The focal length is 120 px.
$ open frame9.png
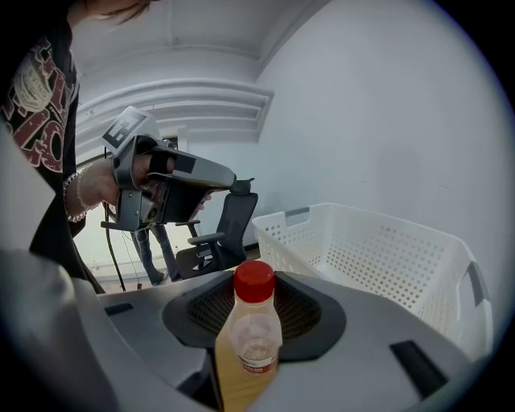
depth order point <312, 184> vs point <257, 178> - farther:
Point <257, 178>
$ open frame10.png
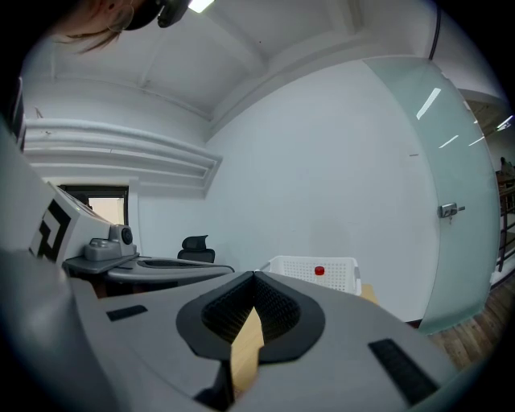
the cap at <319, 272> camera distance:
34 centimeters
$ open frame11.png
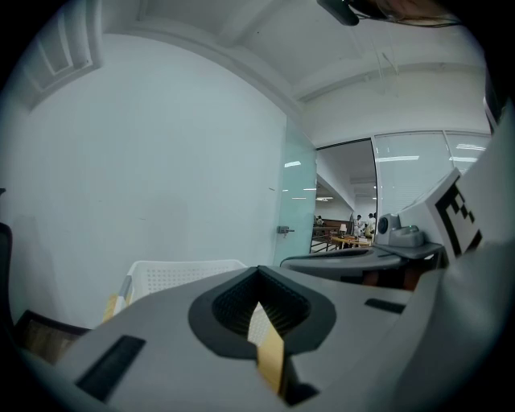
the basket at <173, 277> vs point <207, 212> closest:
The basket at <173, 277>
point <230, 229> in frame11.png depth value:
94 centimeters
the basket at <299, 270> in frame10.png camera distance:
51 centimeters
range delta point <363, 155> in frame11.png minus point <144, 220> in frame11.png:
187 centimeters
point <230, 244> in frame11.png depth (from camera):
95 centimeters
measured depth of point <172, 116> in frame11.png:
59 centimeters
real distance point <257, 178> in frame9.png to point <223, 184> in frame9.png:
158 centimeters
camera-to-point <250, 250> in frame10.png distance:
124 centimeters
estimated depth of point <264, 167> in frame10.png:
111 centimeters
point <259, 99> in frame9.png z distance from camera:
109 centimeters
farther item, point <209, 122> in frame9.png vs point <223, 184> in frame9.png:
Point <209, 122> in frame9.png
